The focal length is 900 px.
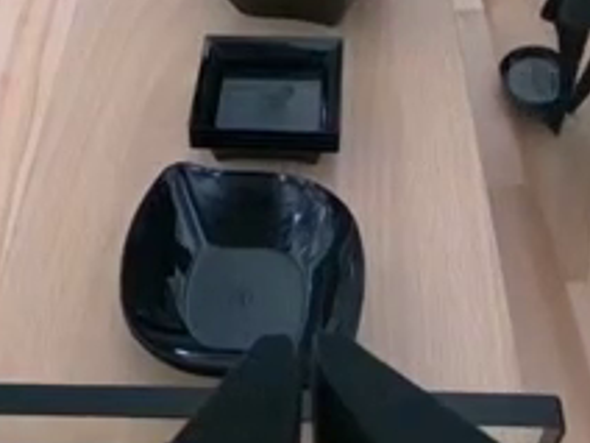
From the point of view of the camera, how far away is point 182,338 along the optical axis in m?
0.298

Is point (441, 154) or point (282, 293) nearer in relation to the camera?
point (282, 293)

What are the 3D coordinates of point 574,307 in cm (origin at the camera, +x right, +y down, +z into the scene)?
(15.7, 4.9, 52.3)

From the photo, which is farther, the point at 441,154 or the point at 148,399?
the point at 441,154

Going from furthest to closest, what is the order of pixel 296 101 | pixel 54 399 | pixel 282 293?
pixel 296 101 → pixel 282 293 → pixel 54 399

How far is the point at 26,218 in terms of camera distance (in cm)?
36.6

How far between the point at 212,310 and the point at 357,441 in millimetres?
224

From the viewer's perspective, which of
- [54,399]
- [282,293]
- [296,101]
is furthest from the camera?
[296,101]

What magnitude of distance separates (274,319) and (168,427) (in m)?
0.050

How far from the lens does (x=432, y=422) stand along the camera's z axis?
8.1cm

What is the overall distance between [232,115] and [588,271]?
0.266 meters

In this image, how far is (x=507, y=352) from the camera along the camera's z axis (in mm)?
323

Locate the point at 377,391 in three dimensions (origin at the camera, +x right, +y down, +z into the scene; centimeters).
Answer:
(0.8, 1.6, 8.8)

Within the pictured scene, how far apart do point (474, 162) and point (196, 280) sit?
0.465 ft

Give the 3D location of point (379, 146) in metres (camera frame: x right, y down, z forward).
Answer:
(0.036, -0.032, 0.394)

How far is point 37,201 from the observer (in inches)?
14.65

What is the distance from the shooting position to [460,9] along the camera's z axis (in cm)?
71.5

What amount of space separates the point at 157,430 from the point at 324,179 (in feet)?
0.435

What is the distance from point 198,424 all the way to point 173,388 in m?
0.206

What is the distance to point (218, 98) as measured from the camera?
1.277 feet

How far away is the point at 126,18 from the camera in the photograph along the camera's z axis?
18.14 inches

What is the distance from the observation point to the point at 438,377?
314 millimetres
